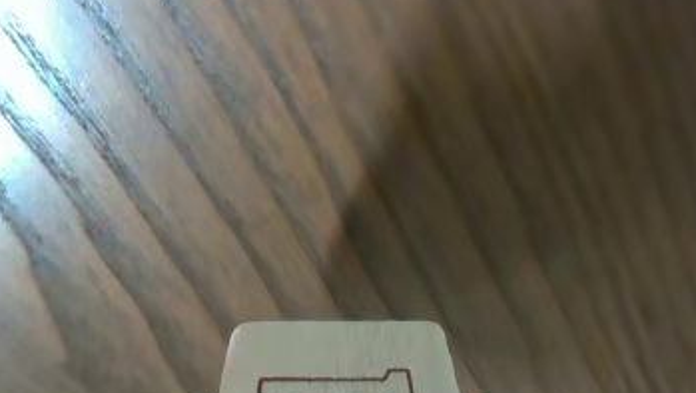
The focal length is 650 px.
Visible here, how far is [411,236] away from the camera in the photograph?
12.6 cm

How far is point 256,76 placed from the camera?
0.110 meters

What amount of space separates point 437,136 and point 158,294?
62 mm

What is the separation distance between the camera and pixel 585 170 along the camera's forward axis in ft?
0.409

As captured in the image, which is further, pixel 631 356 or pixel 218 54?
pixel 631 356

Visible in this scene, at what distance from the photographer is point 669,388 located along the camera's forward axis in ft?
0.498

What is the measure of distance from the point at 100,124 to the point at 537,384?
10.8 cm

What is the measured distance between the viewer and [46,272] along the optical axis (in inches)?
4.76

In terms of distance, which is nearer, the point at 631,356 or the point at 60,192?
the point at 60,192

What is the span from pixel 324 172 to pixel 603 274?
63mm

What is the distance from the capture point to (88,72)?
106mm

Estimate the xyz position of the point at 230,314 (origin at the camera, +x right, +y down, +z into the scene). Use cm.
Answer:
(-2.4, 2.4, 12.9)

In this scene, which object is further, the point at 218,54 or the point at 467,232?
the point at 467,232

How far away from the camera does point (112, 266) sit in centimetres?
12.2

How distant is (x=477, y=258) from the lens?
0.130 m

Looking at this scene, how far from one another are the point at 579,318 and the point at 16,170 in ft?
0.378

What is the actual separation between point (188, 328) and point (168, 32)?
5.9 centimetres

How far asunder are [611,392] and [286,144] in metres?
0.097

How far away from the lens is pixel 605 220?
0.130 metres

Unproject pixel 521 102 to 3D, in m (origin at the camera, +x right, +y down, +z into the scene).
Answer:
(0.031, -0.017, 0.117)

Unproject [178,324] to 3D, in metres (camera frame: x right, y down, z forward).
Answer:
(-0.034, 0.026, 0.129)
